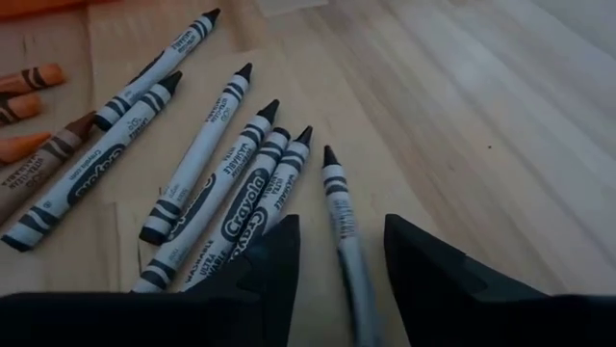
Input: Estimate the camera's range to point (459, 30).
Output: about 17.7 centimetres
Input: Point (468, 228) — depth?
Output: about 11.5 centimetres
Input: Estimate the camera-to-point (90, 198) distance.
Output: about 11.6 centimetres
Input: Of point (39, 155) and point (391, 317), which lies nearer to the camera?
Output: point (391, 317)
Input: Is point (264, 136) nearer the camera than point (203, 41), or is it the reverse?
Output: point (264, 136)
